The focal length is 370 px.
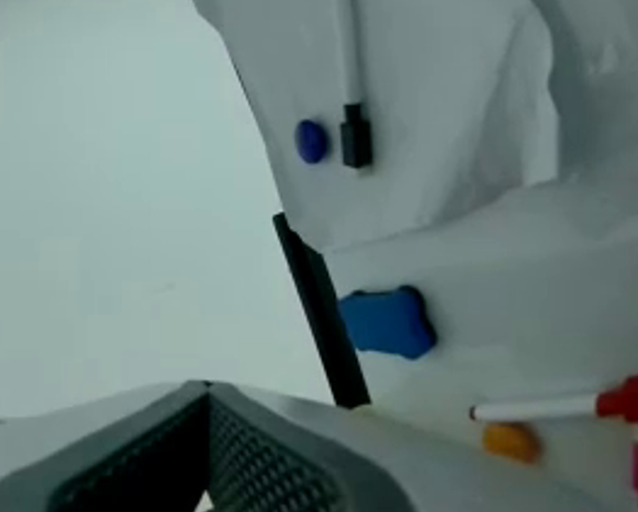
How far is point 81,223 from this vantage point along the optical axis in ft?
4.078

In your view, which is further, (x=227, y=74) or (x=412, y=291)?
(x=227, y=74)

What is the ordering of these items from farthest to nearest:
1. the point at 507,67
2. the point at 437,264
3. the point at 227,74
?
the point at 227,74 > the point at 437,264 > the point at 507,67

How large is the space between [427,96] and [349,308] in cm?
14.8

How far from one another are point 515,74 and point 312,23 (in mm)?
122

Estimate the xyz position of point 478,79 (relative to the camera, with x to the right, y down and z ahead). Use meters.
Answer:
(0.062, -0.062, 0.130)

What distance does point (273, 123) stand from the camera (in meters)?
0.264

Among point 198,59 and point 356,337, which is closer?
point 356,337

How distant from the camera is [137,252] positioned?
4.437 ft

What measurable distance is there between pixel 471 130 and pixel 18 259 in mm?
1541

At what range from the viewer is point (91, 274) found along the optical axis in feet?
4.118

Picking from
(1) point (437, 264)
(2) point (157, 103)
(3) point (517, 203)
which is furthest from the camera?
(2) point (157, 103)

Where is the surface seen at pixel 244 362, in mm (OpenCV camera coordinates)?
(-298, 456, 1549)

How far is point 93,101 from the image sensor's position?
1.280m

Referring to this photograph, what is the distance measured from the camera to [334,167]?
0.749ft

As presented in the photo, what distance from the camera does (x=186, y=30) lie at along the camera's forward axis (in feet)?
4.951

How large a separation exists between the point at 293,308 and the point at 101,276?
83.8 centimetres

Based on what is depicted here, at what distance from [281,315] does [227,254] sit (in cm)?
35.9

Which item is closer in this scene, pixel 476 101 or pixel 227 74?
pixel 476 101

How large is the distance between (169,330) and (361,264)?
134.1 cm

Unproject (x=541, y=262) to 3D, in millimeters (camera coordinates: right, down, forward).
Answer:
(87, 4, 144)

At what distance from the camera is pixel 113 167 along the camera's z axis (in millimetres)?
1316

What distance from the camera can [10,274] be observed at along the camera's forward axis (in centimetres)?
109.4
